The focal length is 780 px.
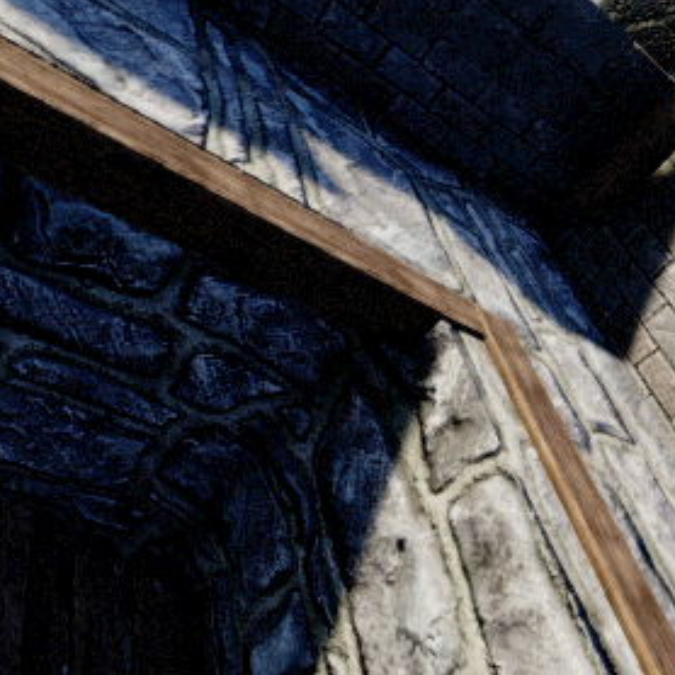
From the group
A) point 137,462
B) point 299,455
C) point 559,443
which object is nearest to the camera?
point 559,443

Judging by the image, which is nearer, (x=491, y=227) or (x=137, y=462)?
(x=137, y=462)

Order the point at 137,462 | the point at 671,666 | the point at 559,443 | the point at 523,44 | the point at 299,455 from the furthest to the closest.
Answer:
the point at 523,44 > the point at 137,462 > the point at 299,455 > the point at 559,443 > the point at 671,666

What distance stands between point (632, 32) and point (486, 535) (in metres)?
3.63

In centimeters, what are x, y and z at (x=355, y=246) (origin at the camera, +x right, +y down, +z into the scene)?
(6, -29, 275)

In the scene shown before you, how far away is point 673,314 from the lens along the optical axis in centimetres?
393

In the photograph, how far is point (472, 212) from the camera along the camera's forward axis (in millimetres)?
4253

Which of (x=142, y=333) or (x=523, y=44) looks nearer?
(x=142, y=333)

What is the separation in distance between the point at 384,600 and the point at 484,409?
73 centimetres

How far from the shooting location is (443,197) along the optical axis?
4.09 m

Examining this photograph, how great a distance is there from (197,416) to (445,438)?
48.5 inches

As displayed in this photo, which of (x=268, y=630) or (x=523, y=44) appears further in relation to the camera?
(x=523, y=44)

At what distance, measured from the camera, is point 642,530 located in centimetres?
263

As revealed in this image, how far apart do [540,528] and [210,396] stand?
1.63 meters

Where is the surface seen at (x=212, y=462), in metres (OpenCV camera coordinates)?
(-0.57, 0.59, 3.48)

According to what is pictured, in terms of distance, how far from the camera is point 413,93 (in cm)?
428

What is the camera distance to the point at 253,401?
331 cm

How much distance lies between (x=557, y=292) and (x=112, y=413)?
7.74ft

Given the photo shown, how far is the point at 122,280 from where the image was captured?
113 inches

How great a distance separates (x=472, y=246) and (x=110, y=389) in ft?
5.90

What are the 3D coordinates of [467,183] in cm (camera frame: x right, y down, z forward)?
(73, -83, 466)

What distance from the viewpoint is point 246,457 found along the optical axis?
3447 mm

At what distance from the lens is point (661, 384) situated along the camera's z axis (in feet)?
12.5
